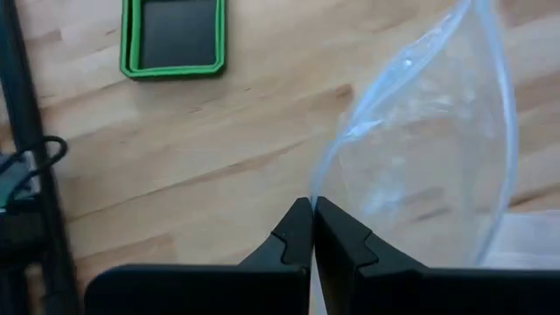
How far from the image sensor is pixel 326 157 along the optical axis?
11.61 inches

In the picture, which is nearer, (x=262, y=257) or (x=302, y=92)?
(x=262, y=257)

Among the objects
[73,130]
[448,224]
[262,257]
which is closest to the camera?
[262,257]

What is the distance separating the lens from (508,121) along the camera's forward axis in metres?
0.288

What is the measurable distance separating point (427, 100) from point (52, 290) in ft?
1.393

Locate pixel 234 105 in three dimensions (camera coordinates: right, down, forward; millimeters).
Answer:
(-51, -59, 307)

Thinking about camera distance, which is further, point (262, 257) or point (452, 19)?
point (452, 19)

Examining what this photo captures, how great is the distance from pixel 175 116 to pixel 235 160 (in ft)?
0.275

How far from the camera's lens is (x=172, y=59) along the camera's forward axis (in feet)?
1.015

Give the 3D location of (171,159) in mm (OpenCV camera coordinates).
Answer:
(-119, 0, 305)

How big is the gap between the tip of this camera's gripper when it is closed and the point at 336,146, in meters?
0.194

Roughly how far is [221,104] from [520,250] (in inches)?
13.19

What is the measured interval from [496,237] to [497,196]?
4.0cm

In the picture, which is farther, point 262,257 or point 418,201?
point 418,201

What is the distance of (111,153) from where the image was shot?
12.22 inches

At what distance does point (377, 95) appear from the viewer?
299mm

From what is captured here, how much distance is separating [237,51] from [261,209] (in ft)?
0.576

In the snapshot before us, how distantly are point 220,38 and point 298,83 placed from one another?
9.7 centimetres

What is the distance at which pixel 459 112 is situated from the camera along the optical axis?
29.2 cm

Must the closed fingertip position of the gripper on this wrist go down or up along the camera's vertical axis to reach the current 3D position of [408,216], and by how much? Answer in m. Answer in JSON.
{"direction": "down", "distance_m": 0.038}

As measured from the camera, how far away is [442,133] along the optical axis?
0.952ft

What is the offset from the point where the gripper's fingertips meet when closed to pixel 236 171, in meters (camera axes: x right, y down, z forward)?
(-0.058, -0.006, 0.190)

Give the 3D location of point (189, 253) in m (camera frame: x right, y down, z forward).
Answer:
(-0.096, 0.097, 0.293)

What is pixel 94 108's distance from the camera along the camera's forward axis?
31.7 centimetres

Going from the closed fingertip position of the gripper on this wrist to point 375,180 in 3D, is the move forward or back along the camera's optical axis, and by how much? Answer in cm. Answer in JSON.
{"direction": "forward", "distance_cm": 18.0}

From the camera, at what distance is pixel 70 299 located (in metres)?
0.283

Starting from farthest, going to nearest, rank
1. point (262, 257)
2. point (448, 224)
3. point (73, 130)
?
point (73, 130) → point (448, 224) → point (262, 257)
